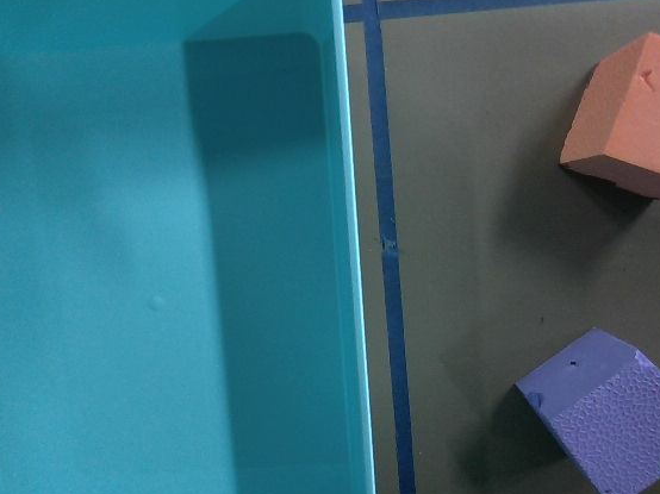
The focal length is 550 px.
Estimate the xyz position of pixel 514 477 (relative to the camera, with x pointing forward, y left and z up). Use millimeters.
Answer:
(344, -116, -146)

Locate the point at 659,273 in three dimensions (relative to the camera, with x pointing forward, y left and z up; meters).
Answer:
(0.332, -0.199, -0.016)

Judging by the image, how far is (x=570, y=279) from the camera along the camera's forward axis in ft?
1.092

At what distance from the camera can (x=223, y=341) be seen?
33.9cm

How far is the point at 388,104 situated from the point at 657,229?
177 millimetres

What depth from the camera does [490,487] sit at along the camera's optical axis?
345mm

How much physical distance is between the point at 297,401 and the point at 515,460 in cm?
14.2

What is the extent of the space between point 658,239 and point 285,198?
0.225 metres

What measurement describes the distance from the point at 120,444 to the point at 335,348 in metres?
0.149

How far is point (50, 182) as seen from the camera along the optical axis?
1.090 ft

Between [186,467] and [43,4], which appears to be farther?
[186,467]

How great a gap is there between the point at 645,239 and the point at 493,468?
0.552ft

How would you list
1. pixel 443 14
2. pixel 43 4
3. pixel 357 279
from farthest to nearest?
1. pixel 443 14
2. pixel 43 4
3. pixel 357 279

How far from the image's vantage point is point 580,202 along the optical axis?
0.329 metres

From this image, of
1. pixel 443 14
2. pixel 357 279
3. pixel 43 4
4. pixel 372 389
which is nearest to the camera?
pixel 357 279

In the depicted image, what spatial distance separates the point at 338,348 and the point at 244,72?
0.174m

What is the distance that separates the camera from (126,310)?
1.110 feet

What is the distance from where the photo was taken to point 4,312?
34.0cm

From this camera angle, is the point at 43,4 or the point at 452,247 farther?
the point at 452,247

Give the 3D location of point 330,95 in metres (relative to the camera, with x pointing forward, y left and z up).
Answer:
(0.321, 0.000, 0.087)

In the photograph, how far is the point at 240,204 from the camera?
0.331m

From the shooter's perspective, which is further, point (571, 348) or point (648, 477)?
point (571, 348)

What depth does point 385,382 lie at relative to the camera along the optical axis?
0.341 metres
